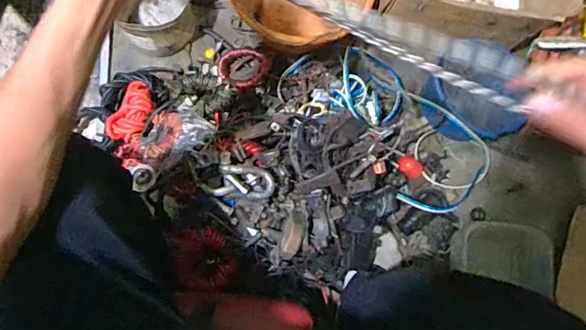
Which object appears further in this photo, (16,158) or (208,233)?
(208,233)

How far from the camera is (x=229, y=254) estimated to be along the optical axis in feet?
2.422

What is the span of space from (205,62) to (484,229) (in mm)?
631

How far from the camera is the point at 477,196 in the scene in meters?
0.897

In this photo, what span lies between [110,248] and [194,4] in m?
0.604

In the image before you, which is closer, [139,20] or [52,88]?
[52,88]

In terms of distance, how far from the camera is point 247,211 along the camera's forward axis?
0.712m

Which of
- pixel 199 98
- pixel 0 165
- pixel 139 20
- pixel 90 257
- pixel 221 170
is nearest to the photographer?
pixel 0 165

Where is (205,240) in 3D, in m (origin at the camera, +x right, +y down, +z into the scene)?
(-0.144, 0.120, 0.718)

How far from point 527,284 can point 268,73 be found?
594 mm

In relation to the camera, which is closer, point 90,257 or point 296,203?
point 90,257

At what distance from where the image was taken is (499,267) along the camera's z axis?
2.877 ft

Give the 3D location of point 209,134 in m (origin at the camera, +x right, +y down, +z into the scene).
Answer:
(-0.149, -0.055, 0.755)

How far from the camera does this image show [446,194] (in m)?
0.883

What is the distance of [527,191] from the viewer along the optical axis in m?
0.914

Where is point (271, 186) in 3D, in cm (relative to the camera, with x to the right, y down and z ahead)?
(-3.5, 3.1, 67.7)

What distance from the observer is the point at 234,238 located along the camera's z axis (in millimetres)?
720

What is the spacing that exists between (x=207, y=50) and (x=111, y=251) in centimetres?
54.3

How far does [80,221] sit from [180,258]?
337 millimetres

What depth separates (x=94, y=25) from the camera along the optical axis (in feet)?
1.120

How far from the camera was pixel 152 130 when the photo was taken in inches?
28.85

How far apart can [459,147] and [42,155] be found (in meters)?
0.785

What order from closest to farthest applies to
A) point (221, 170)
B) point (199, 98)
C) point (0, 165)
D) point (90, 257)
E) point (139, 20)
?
point (0, 165) → point (90, 257) → point (221, 170) → point (199, 98) → point (139, 20)
